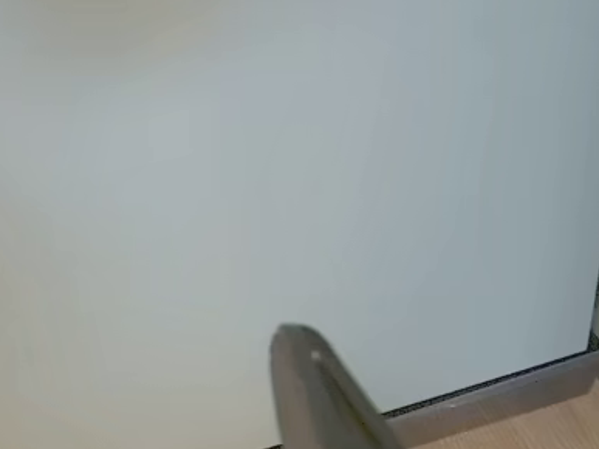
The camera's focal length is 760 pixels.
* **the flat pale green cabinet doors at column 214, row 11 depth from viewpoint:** 34 cm
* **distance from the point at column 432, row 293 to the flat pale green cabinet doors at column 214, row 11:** 24 cm
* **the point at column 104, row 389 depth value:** 45 cm
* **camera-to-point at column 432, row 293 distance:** 50 cm
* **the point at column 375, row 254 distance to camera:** 46 cm
